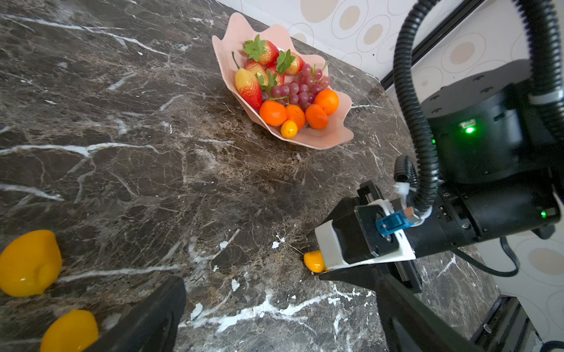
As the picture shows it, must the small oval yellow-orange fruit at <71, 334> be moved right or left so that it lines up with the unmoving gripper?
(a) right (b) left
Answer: (a)
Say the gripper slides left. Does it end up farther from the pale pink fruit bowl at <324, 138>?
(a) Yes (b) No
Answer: (a)
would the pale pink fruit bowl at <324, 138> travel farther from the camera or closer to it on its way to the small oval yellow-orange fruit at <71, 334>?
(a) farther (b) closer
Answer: (b)
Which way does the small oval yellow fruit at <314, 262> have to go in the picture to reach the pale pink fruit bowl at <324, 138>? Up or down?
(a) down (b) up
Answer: (b)
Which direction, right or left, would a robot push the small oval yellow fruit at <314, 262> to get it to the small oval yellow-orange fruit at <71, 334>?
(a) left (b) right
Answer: (a)
